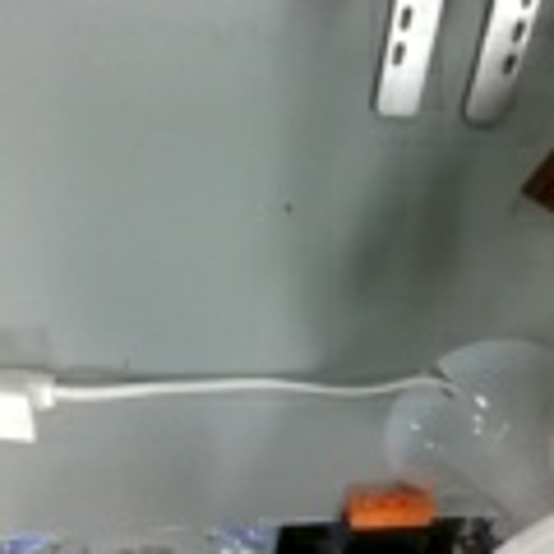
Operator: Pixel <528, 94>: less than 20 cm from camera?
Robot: Nope
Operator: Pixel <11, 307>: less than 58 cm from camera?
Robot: Yep
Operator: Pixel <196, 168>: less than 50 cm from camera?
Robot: Yep
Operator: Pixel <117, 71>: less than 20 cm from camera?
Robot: Nope
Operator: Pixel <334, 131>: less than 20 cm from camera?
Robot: Nope
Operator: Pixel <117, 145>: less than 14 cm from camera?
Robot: Nope
